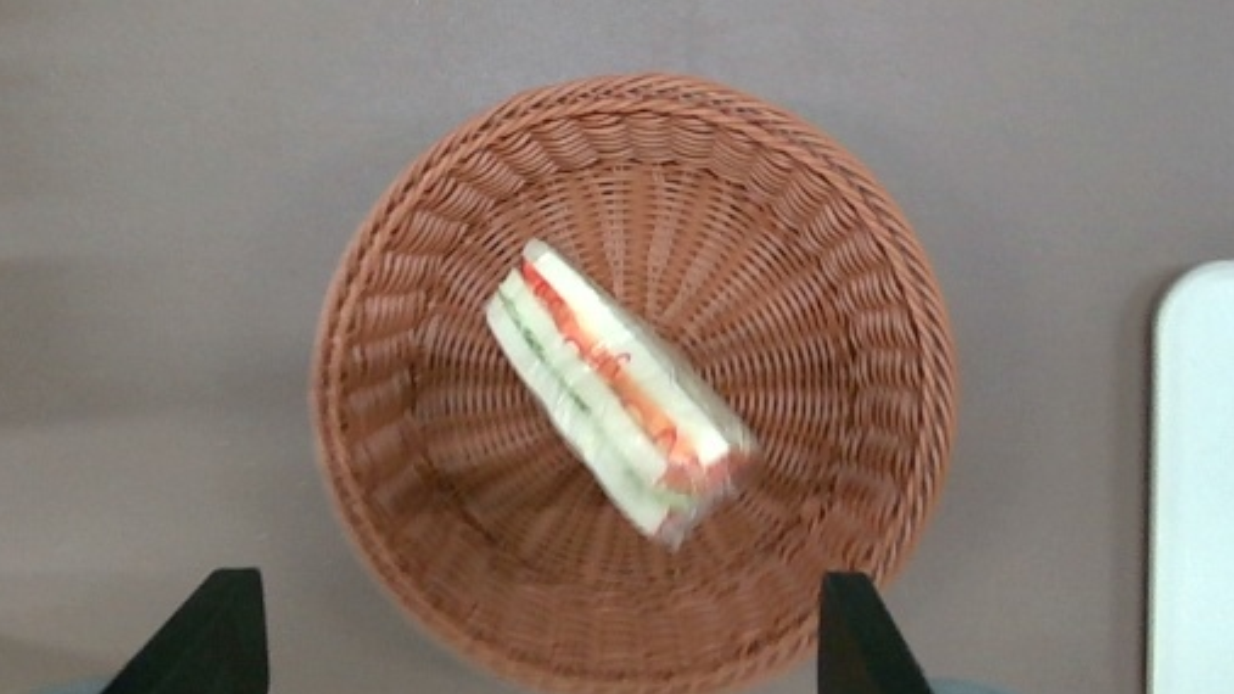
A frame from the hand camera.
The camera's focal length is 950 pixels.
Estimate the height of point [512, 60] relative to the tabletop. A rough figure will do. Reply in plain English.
Measured up from the tabletop, point [512, 60] is at 0 inches.
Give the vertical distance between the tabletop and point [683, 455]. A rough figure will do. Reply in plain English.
Measured up from the tabletop, point [683, 455] is at 5 inches.
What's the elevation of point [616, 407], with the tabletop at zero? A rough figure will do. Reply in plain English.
Point [616, 407] is 4 inches above the tabletop.
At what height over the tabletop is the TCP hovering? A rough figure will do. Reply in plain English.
To bring its tips level with the tabletop, the hand must descend 13 inches.
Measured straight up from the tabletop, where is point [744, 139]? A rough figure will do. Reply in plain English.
Point [744, 139] is 2 inches above the tabletop.
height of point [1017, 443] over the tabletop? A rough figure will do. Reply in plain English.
Measured up from the tabletop, point [1017, 443] is at 0 inches.
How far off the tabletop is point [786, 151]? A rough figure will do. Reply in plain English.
Relative to the tabletop, the height of point [786, 151] is 2 inches.
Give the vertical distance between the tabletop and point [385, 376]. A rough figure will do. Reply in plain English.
Relative to the tabletop, the height of point [385, 376] is 1 inch.
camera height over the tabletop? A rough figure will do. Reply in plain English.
The lens's height over the tabletop is 19 inches.
